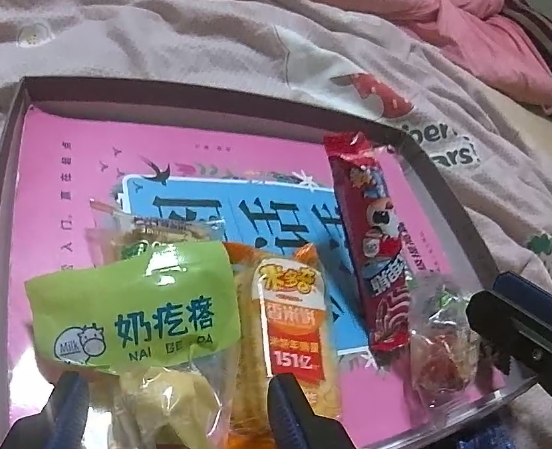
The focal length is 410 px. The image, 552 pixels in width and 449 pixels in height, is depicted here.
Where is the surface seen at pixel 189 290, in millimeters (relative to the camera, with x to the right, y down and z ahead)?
(-31, 24, 143)

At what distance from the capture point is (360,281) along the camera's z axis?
211mm

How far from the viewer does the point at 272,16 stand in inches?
16.89

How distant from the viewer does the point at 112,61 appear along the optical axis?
27.9 centimetres

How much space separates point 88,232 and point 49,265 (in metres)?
0.03

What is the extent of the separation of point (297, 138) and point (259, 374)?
0.666 feet

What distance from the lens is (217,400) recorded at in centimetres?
13.3

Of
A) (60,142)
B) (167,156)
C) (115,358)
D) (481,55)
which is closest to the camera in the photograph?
(115,358)

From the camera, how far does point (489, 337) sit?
15.8 cm

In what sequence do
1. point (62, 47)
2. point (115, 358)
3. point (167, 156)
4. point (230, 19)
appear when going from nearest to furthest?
point (115, 358), point (167, 156), point (62, 47), point (230, 19)

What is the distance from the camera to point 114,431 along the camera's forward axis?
12.0 cm

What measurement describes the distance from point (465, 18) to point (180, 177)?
1211 millimetres

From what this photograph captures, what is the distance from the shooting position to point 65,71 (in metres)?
0.25

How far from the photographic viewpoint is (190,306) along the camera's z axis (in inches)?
5.54

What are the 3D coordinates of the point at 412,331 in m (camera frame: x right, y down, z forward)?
(0.071, 0.051, 0.196)

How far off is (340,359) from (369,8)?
789mm

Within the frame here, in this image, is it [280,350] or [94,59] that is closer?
[280,350]

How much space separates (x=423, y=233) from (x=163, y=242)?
0.21 m

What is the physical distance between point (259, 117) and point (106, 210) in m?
0.14

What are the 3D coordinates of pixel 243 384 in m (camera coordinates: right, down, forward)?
(-0.010, 0.058, 0.140)

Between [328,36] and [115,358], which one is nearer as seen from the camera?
[115,358]

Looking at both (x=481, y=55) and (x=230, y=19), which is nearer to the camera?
(x=230, y=19)

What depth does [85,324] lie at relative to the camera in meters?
0.12
